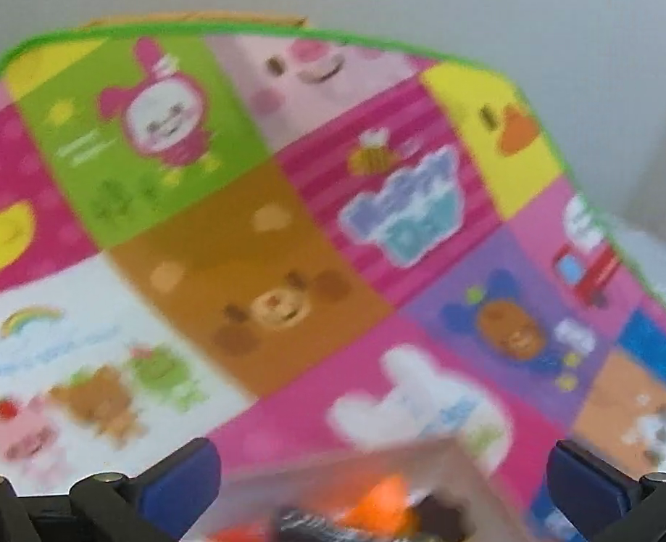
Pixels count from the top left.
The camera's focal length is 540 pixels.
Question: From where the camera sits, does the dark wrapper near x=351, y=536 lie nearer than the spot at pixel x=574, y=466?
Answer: no

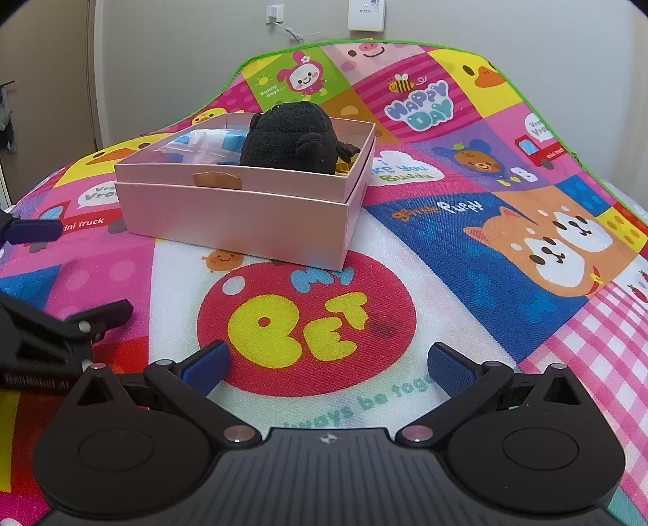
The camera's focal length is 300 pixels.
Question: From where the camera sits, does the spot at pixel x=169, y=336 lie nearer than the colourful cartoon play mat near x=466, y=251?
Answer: yes

